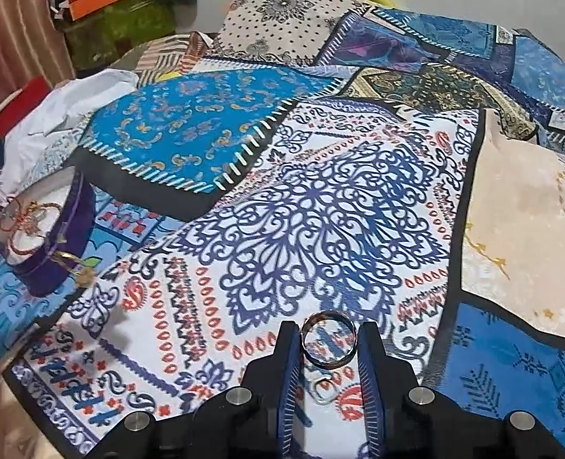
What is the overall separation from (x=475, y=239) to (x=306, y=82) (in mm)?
307

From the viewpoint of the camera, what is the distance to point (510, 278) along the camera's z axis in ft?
0.46

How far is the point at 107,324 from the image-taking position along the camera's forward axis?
0.451 feet

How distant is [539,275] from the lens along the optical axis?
0.466 ft

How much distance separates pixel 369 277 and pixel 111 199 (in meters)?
0.22

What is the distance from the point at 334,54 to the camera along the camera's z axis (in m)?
0.52

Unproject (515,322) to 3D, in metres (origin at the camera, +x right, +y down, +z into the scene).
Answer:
(0.105, 0.042, 0.121)

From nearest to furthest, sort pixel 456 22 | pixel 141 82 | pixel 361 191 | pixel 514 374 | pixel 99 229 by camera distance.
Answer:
pixel 514 374, pixel 361 191, pixel 99 229, pixel 456 22, pixel 141 82

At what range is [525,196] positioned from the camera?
185mm

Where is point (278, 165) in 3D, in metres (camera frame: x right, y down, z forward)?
(-0.003, -0.046, 0.236)

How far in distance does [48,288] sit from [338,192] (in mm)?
207

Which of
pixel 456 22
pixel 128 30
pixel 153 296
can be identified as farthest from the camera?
pixel 128 30

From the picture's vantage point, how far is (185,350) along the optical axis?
127 millimetres

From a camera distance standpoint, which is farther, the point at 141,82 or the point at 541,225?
the point at 141,82

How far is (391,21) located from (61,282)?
678 millimetres

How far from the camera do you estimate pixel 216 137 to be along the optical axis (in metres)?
0.28

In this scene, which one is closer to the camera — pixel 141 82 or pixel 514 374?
pixel 514 374

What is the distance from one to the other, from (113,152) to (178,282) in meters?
0.20

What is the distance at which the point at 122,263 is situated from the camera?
0.16 m

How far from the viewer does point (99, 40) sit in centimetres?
123.1

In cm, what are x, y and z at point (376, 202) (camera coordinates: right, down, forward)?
(4.7, -1.4, 16.2)

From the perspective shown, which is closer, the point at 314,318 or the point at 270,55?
the point at 314,318

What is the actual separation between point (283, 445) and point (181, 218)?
0.18 meters
